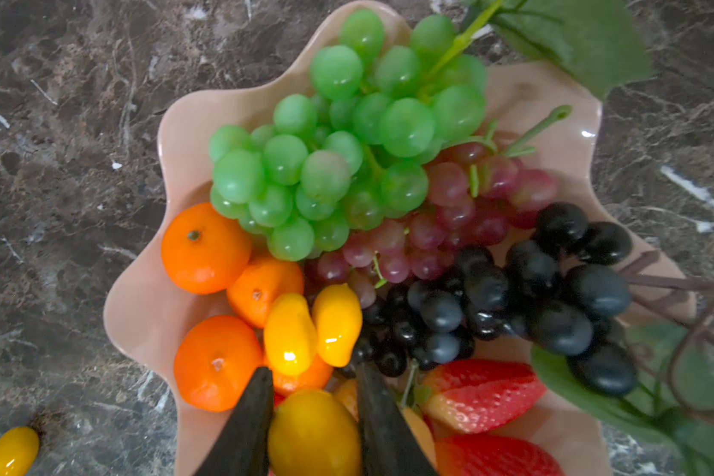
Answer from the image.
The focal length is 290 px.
1. If the strawberry @ (x=484, y=393) and the grape leaf @ (x=572, y=27) were slid sideways until both sat on one line of sight from the camera, which would be hidden behind the other, the grape leaf @ (x=572, y=27) or the strawberry @ (x=484, y=393)?
The strawberry
2. Moving straight at a fixed speed, which of the grape leaf @ (x=572, y=27) or the strawberry @ (x=484, y=393) would take the camera more seconds to touch?
The strawberry
